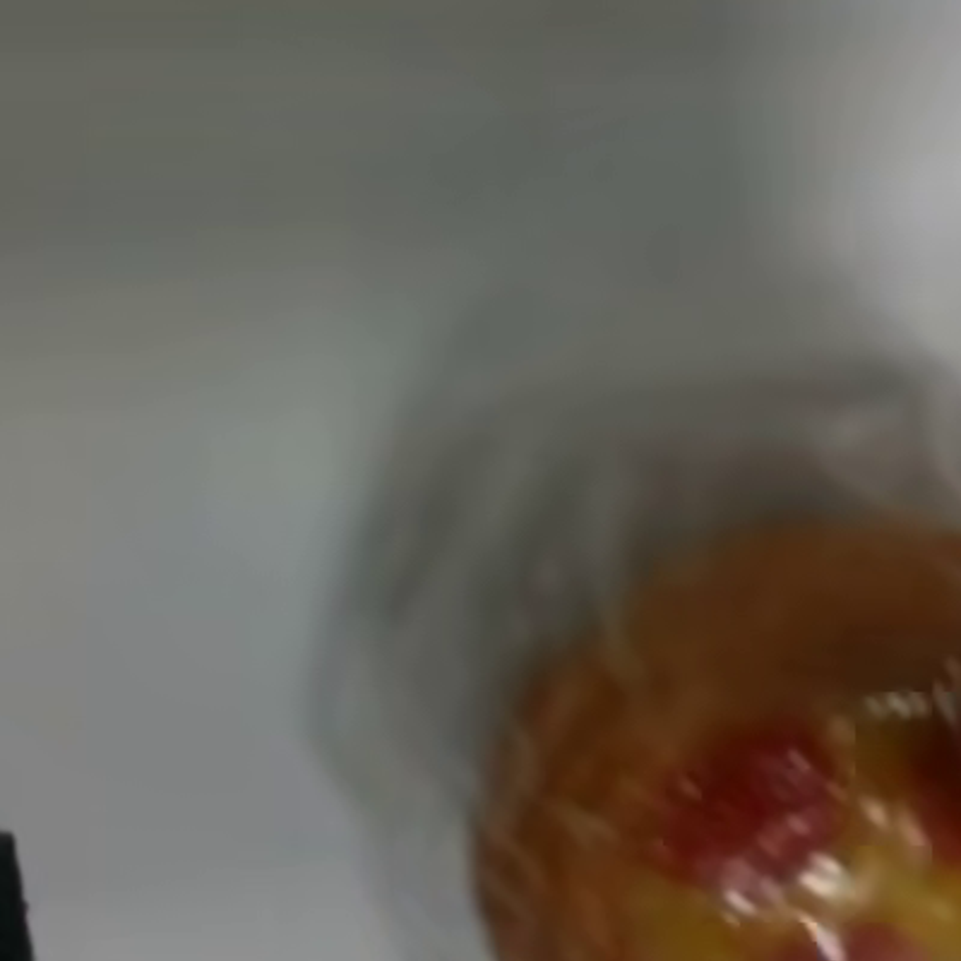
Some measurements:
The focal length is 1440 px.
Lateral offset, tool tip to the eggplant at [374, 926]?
not in this picture
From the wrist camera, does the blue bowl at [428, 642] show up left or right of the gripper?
blue bowl not found
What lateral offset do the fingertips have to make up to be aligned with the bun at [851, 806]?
right: 0.9 inches
